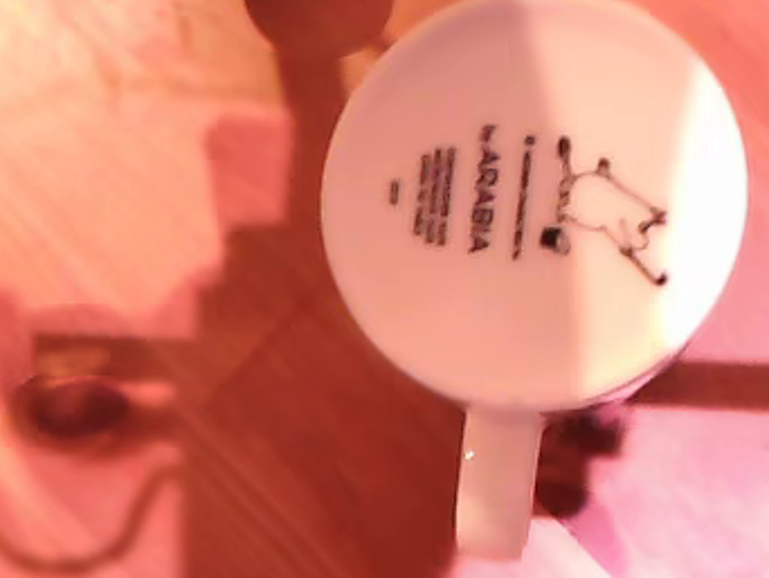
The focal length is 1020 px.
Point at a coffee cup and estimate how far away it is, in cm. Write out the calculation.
Pixel: (538, 192)
Edges: (399, 367), (669, 30)
Size in the image = sqrt((669 - 399)**2 + (367 - 30)**2) = 432 px
True size ~ 7.0 cm
Distance = focal length * true size / size in the image = 1020 * 7.0 / 432 = 16.5 cm
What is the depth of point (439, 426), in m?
0.256
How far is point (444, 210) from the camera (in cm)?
17.2
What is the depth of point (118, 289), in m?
0.269
